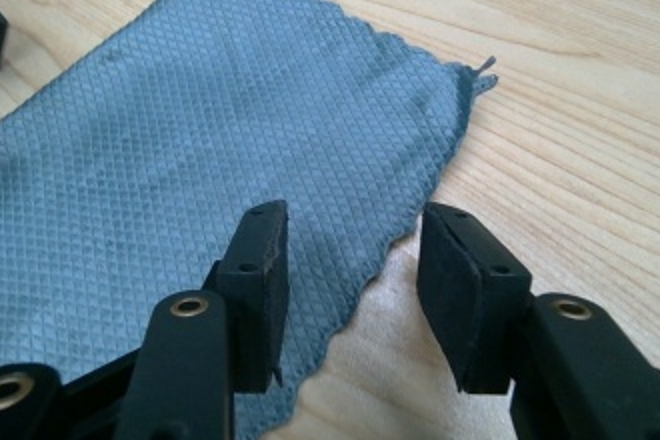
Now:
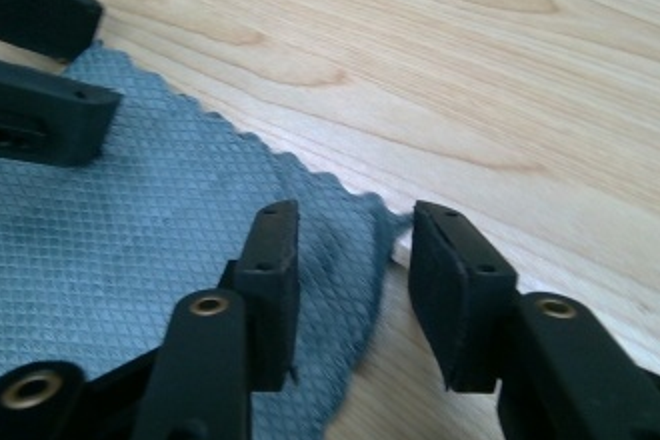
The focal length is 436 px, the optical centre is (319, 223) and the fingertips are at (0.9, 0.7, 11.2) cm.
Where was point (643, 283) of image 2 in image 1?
out of view
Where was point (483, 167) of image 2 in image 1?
[548, 52]
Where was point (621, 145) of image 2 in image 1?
out of view
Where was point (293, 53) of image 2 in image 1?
out of view
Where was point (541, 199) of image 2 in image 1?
[597, 76]
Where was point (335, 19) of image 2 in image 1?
out of view
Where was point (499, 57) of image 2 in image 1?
out of view
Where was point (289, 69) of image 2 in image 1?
out of view
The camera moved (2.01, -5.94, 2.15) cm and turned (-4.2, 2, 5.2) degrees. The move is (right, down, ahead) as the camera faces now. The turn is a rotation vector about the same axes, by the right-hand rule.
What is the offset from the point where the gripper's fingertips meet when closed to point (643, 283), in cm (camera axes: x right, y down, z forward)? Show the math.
Match in image 1: out of view, so can't triangulate
Depth ≈ 10.7 cm
Right of the camera = (x - centre x) × depth / focal length = (643 - 319) × 10.7 / 436 = 8.0 cm
Down from the camera = (y - centre y) × depth / focal length = (283 - 223) × 10.7 / 436 = 1.5 cm
Offset = (right, down, depth) - fingertips = (8.0, 1.5, 10.7) - (0.9, 0.7, 11.2) = (7.1, 0.8, -0.5) cm
Between the fingers? no
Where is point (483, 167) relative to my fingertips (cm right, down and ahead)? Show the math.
Match in image 1: (548, 52)
Lens distortion: small
Corrected for the turn = (548, 52) rotated by (4.2, -2, -5.2) degrees = (518, -3)
Shift in y = -3 - 167 = -170 px
Pixels from centre = -3 - 223 = -226 px
Depth = (focal length × move down - pixels from centre × move ahead) / shift = (436 × (-5.94) - (-226) × 2.15) / (-170) = (-2589.84 - (-485.9)) / (-170) = -2103.94 / (-170) = 12.4 cm
Right of the camera = (x - centre x) × depth / focal length = (483 - 319) × 12.4 / 436 = 4.7 cm
Down from the camera = (y - centre y) × depth / focal length = (167 - 223) × 12.4 / 436 = -1.6 cm
Offset = (right, down, depth) - fingertips = (4.7, -1.6, 12.4) - (0.9, 0.7, 11.2) = (3.8, -2.3, 1.2) cm
Between the fingers? no
